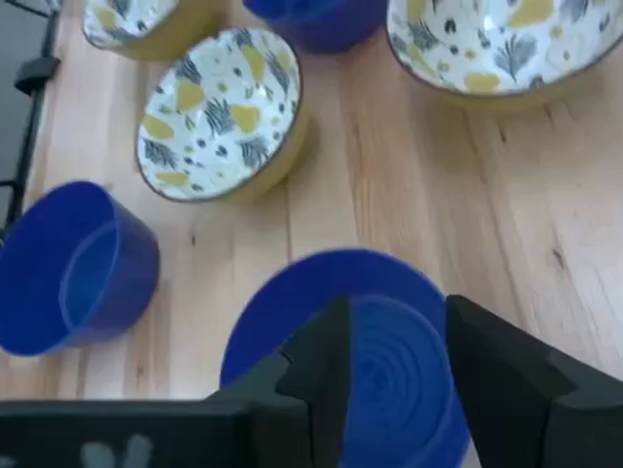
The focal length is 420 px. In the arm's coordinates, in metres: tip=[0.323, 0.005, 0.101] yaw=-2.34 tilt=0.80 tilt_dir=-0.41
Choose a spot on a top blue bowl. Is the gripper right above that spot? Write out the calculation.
Top blue bowl: pixel (405, 430)
Spot straight below the gripper: (458, 352)
Error right in the image ≈ -0.028 m
Error up in the image ≈ -0.036 m
Image right, in the arm's axes = (cos(yaw), sin(yaw)) = (cos(-2.34), sin(-2.34)) = (-0.696, -0.718)
Image up, in the arm's axes = (-sin(yaw), cos(yaw)) = (0.718, -0.696)
Move = error right × image right + error up × image up = -0.028 × (-0.696, -0.718) + (-0.036) × (0.718, -0.696) = (-0.006, 0.045) m
Goal = tip + move = (0.323, 0.005) + (-0.006, 0.045) = (0.317, 0.050) m
Length of the move = √((-0.006)² + 0.045²) = 0.045 m
Lined up (within 0.02 m)? 0.045 ≥ 0.02, so no
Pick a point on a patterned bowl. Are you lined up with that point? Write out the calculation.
Patterned bowl: pixel (149, 30)
Spot straight below the gripper: (458, 352)
Error right in the image ≈ -0.192 m
Error up in the image ≈ 0.227 m
Image right, in the arm's axes = (cos(yaw), sin(yaw)) = (cos(-2.34), sin(-2.34)) = (-0.696, -0.718)
Image up, in the arm's axes = (-sin(yaw), cos(yaw)) = (0.718, -0.696)
Move = error right × image right + error up × image up = -0.192 × (-0.696, -0.718) + 0.227 × (0.718, -0.696) = (0.297, -0.020) m
Goal = tip + move = (0.323, 0.005) + (0.297, -0.020) = (0.620, -0.015) m
Length of the move = √(0.297² + (-0.020)²) = 0.298 m
Lined up (within 0.02 m)? 0.298 ≥ 0.02, so no
